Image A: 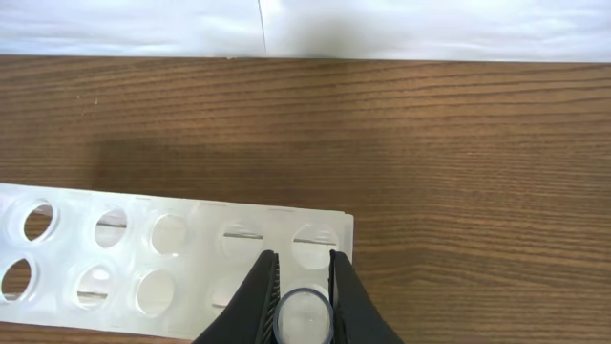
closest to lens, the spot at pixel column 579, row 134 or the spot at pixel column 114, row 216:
the spot at pixel column 114, row 216
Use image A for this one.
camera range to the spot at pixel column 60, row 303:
0.125 meters
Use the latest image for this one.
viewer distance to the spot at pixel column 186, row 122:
0.252 meters
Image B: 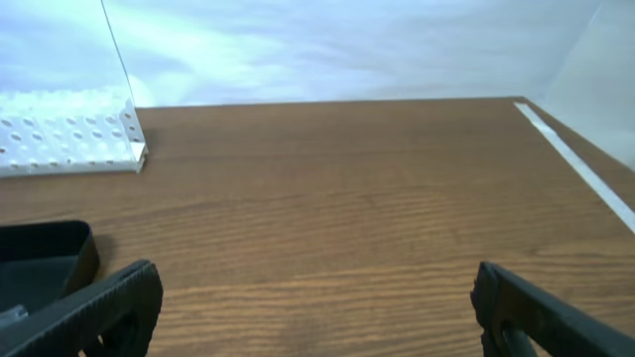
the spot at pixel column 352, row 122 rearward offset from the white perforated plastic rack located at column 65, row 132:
0.185 meters
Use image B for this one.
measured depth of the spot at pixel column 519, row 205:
0.422 meters
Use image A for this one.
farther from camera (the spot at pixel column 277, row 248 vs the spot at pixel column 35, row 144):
the spot at pixel column 35, row 144
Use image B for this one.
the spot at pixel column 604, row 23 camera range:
0.594 meters
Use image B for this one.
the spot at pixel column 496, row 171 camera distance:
0.479 meters
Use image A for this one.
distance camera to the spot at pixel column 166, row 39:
0.256 meters
